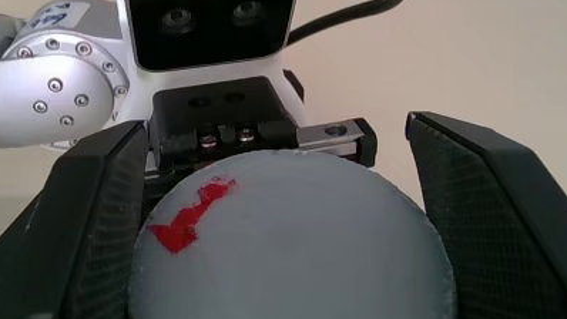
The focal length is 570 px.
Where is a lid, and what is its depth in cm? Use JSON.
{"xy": [288, 274], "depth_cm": 7.6}
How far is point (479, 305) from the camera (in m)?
0.076
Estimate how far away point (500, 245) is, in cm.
7.0
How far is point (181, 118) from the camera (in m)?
0.161
